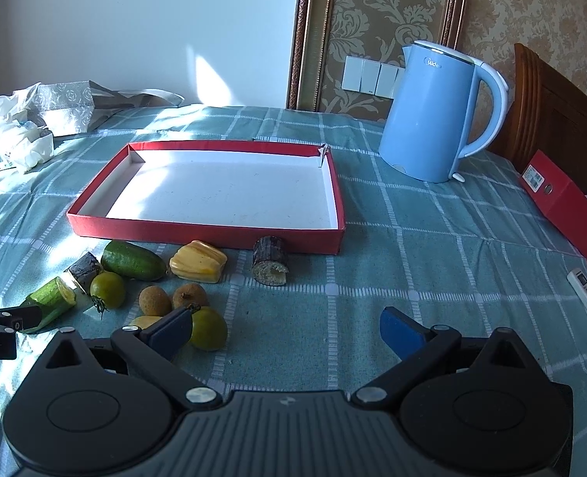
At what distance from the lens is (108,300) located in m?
0.212

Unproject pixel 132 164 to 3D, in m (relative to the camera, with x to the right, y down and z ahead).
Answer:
(-0.257, -0.118, 0.403)

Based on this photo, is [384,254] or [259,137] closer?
[384,254]

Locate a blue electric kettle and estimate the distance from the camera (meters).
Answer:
[433,114], 0.399 meters

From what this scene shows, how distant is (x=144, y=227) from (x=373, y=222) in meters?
0.267

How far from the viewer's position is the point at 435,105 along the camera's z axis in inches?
15.35

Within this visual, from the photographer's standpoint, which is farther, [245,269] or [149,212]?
[149,212]

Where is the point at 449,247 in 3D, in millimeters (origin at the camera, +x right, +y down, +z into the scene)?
(200, 11, 336)

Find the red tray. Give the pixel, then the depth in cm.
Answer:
[212, 234], 27.7 cm

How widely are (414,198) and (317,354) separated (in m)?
0.295

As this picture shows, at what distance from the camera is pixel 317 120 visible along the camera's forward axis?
60.0 centimetres

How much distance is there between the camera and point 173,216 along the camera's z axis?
32.2 centimetres

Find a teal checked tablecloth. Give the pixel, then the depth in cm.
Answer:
[425,261], 31.5 cm

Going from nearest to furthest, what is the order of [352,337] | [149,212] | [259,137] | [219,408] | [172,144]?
[219,408] → [352,337] → [149,212] → [172,144] → [259,137]

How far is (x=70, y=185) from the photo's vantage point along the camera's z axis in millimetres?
351

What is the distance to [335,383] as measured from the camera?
0.680ft

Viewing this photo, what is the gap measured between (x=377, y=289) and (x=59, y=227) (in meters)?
0.394

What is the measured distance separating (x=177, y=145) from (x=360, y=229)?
295 millimetres

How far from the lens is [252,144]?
1.354ft

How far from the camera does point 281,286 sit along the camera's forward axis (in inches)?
10.73
